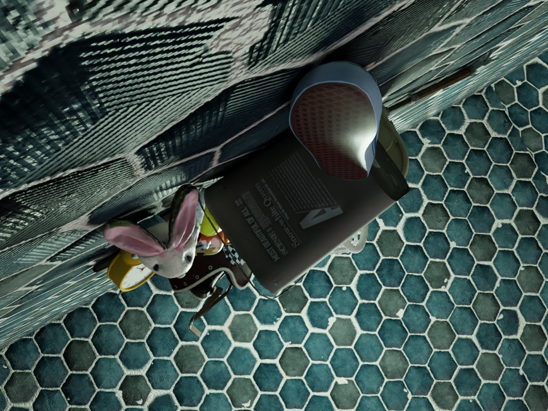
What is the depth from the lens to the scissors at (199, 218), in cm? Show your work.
Opposite edges: (198, 188), (196, 242)
Actual span parallel to the image plane: about 8.7 cm
Span in the image = sqrt((198 - 196)^2 + (242 - 188)^2) = 54 px
Focal length: about 520 px
Distance = focal length * actual span / span in the image = 520 * 8.7 / 54 = 83.8 cm
